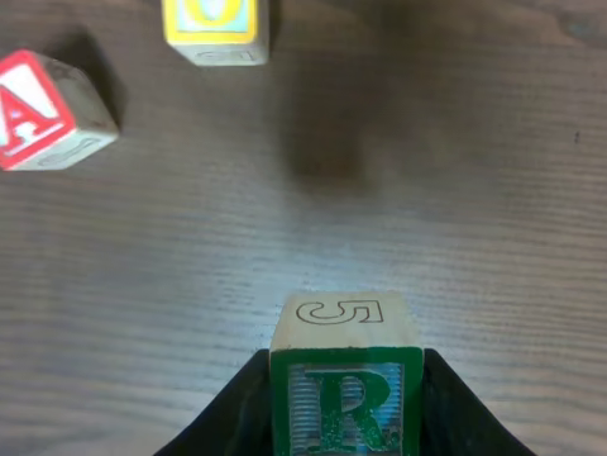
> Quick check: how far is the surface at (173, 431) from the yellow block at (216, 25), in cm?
17.0cm
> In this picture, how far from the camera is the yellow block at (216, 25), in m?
0.136m
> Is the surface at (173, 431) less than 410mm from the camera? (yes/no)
yes
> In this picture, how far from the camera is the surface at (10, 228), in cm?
18.1cm
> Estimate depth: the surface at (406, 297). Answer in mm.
176mm
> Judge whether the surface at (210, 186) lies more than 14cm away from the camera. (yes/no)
yes
